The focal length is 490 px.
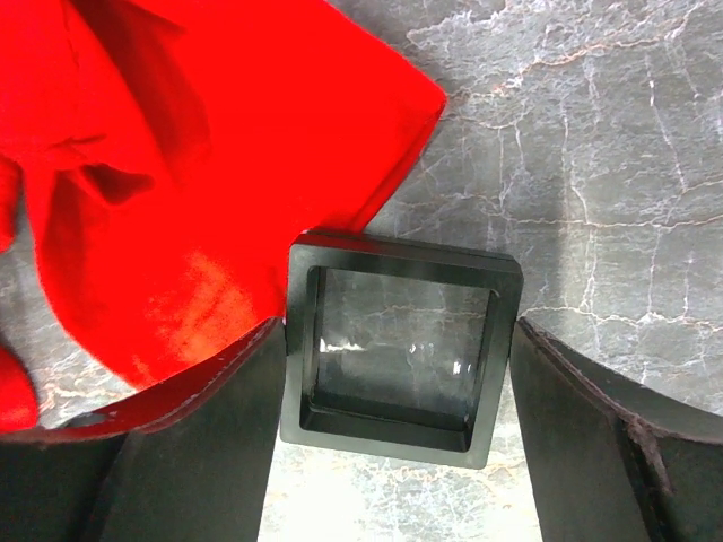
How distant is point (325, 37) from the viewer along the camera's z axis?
13.1 cm

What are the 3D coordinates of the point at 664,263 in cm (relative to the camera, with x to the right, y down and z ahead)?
(9.8, -0.2, 14.8)

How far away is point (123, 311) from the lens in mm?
183

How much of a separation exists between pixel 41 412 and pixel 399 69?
0.655 feet

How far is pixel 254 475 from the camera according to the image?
0.376 ft

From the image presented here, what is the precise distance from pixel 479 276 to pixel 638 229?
0.186ft

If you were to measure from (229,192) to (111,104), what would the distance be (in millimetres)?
42

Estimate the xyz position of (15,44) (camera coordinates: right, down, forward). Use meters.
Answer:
(-0.096, -0.063, 0.145)

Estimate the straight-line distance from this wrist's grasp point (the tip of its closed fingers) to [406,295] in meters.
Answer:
0.02

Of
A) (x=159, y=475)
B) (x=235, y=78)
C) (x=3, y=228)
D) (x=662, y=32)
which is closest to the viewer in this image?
(x=159, y=475)

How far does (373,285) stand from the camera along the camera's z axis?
0.560 feet

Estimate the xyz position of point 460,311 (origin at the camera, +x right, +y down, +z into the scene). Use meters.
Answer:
(0.034, 0.014, 0.166)

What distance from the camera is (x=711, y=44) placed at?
0.13 m

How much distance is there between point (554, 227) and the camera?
0.15m

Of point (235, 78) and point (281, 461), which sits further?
point (281, 461)

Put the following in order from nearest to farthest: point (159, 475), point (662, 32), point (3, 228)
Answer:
point (159, 475) < point (662, 32) < point (3, 228)

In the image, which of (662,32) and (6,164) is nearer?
(662,32)

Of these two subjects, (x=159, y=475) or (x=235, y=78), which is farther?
(x=235, y=78)

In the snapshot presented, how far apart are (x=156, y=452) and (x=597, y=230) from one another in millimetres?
137

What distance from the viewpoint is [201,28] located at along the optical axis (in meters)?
0.15

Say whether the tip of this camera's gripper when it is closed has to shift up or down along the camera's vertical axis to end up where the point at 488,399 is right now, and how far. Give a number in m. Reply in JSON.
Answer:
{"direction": "down", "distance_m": 0.024}

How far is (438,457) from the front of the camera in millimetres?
163

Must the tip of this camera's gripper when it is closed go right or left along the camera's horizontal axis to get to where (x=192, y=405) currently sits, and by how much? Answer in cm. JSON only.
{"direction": "left", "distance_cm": 4.0}

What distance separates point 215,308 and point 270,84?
7.9cm

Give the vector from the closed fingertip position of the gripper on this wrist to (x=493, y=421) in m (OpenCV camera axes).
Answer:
(0.031, 0.032, 0.006)

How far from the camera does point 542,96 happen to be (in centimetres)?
14.5

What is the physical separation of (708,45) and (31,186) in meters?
0.21
